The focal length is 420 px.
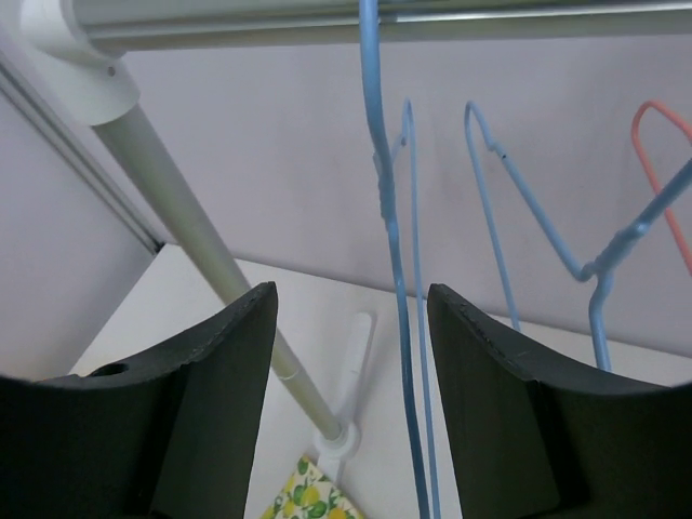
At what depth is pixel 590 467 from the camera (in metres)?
0.052

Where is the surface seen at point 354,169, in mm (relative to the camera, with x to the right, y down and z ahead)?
(4, -107, 491)

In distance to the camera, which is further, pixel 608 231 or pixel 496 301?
pixel 496 301

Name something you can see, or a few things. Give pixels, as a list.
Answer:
- blue hanger (403, 314)
- pink hanger (646, 159)

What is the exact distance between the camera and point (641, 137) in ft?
1.096

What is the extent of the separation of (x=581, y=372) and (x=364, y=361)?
0.550 m

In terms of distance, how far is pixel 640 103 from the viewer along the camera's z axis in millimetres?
315

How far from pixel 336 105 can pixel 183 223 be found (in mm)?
268

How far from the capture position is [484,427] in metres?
0.090

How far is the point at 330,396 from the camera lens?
597 mm

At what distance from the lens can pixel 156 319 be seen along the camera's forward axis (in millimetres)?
751

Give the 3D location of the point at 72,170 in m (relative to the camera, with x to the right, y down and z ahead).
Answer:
(-0.470, -0.155, 0.708)

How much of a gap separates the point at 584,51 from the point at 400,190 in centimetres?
23.0

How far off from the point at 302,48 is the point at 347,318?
0.403 metres

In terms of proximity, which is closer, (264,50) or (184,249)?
(184,249)

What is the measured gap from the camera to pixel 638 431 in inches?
1.66

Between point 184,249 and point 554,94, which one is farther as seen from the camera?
point 554,94

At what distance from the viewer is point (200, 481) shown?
0.079 metres
